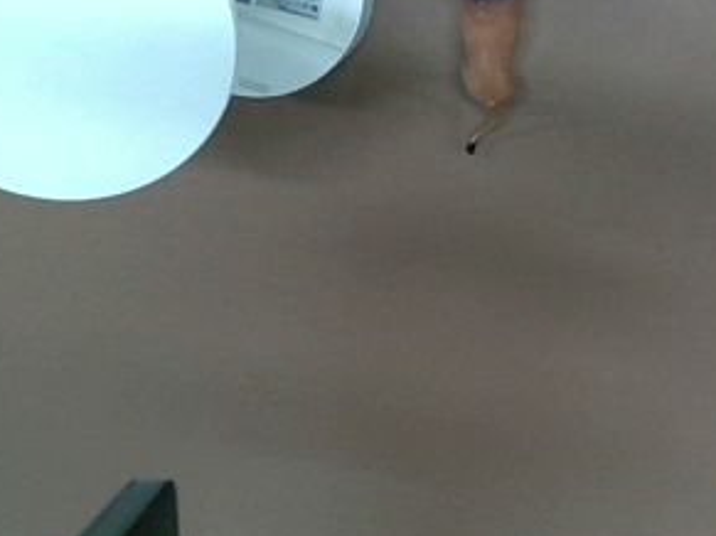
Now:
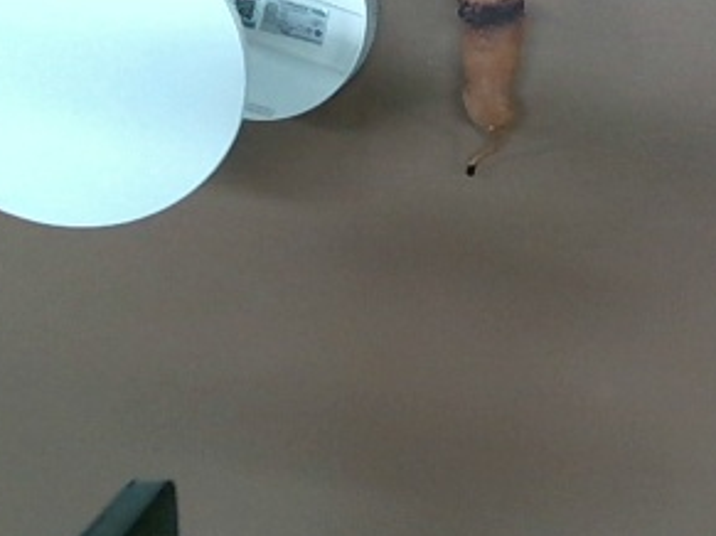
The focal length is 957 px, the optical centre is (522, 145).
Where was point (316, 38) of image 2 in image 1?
[312, 13]
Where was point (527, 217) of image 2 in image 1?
[529, 196]
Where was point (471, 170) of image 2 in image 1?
[471, 149]
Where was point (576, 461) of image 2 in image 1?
[580, 443]
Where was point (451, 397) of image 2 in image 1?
[452, 379]
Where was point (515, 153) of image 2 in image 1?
[516, 131]
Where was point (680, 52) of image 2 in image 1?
[684, 27]
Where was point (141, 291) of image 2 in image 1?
[138, 273]
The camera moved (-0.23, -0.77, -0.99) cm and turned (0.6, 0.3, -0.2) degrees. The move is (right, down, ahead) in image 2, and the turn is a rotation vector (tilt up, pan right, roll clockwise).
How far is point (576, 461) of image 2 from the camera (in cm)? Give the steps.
Match in image 1: (580, 443)
Lens distortion: small
With the camera's turn undone = (580, 443) rotated by (-0.6, -0.3, 0.2) degrees = (574, 454)
Parallax in y = 454 − 461 = -7 px, too small to triangulate
Estimated depth ≈ 60.2 cm
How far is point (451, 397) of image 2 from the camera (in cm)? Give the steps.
Match in image 1: (452, 379)
Lens distortion: small
With the camera's turn undone = (452, 379) rotated by (-0.6, -0.3, 0.2) degrees = (446, 389)
Parallax in y = 389 − 397 = -8 px, too small to triangulate
Estimated depth ≈ 59.2 cm
